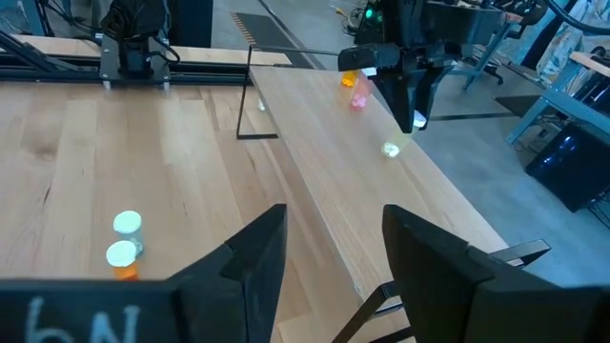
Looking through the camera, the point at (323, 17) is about 4.0 m away.
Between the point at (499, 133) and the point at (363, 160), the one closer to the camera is the point at (363, 160).
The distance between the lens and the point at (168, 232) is 0.4 m.
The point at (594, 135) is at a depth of 2.2 m.
